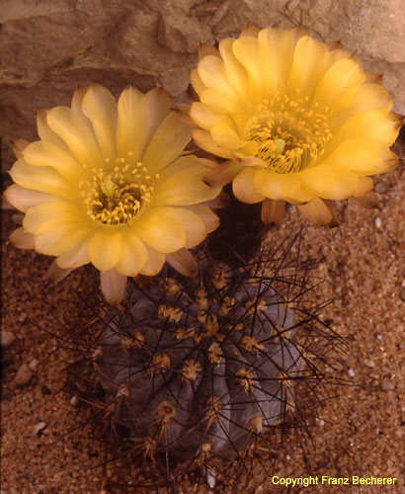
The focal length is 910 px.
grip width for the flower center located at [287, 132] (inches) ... 0.9
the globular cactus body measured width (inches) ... 2.3
